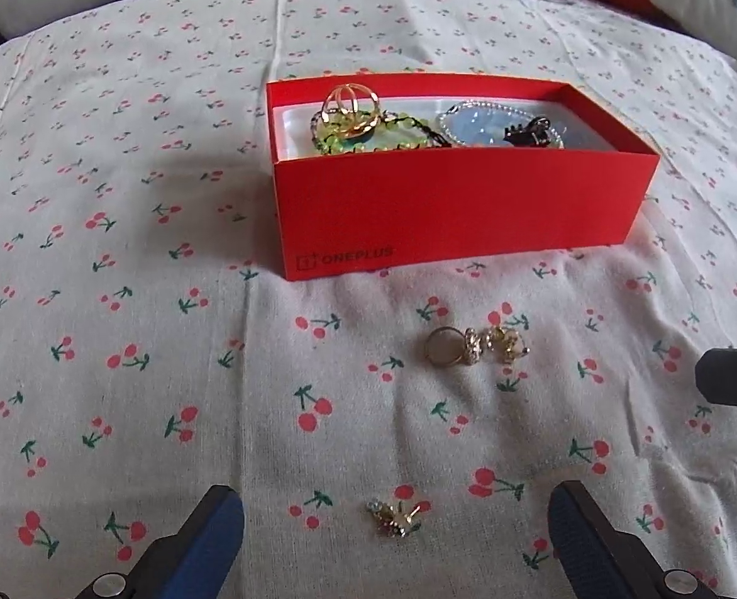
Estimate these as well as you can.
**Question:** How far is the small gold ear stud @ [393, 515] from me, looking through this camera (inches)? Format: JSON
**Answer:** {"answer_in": 5.0}

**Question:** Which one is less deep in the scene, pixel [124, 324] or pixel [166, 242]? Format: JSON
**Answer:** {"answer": "pixel [124, 324]"}

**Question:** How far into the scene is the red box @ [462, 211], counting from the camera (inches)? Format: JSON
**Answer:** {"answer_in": 7.5}

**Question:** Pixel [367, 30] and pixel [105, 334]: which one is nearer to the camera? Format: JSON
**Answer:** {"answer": "pixel [105, 334]"}

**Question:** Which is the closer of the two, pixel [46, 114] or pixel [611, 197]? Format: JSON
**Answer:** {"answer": "pixel [611, 197]"}

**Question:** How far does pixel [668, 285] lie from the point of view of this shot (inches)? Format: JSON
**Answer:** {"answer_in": 7.9}

